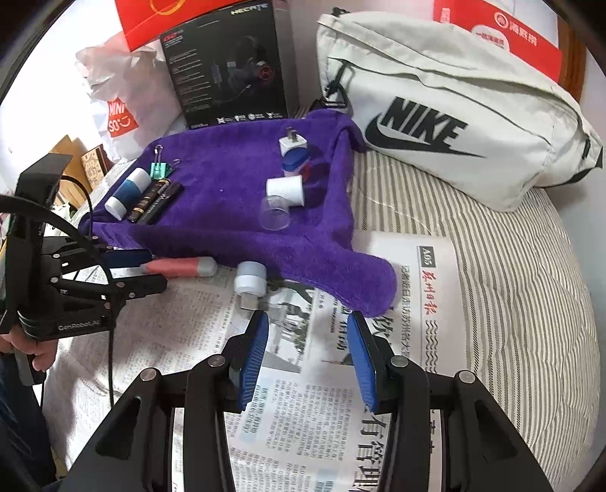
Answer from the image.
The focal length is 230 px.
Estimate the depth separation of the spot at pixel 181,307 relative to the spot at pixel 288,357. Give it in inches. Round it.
1 inch.
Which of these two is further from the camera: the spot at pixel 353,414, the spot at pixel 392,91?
The spot at pixel 392,91.
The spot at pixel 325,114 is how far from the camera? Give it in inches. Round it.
10 inches.
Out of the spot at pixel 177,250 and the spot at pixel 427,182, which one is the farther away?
The spot at pixel 427,182.
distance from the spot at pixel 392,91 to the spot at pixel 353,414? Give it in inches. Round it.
11 inches.
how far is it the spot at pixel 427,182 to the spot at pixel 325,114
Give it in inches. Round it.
6 inches.
